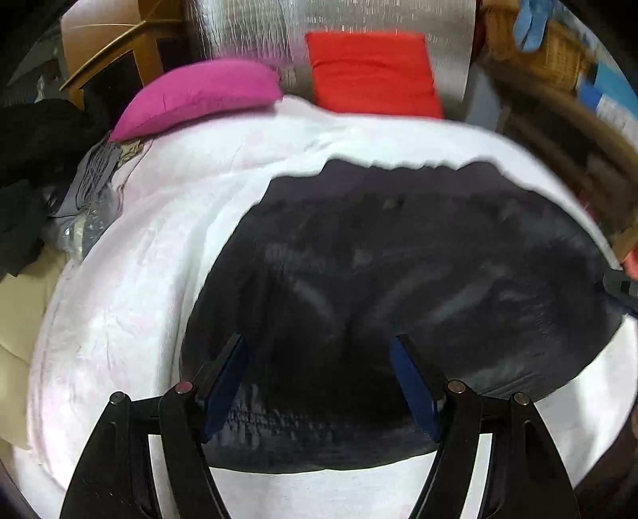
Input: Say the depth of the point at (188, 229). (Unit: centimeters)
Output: 30.6 cm, roughly.
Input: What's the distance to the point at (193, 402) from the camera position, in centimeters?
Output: It's 6.4 cm away.
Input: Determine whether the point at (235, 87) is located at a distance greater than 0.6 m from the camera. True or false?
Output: False
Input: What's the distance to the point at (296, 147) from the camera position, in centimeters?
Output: Close to 41.6 cm.
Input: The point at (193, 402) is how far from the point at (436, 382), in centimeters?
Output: Estimated: 8.2 cm.
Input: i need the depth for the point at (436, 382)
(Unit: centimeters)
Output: I'd estimate 7.2 cm.
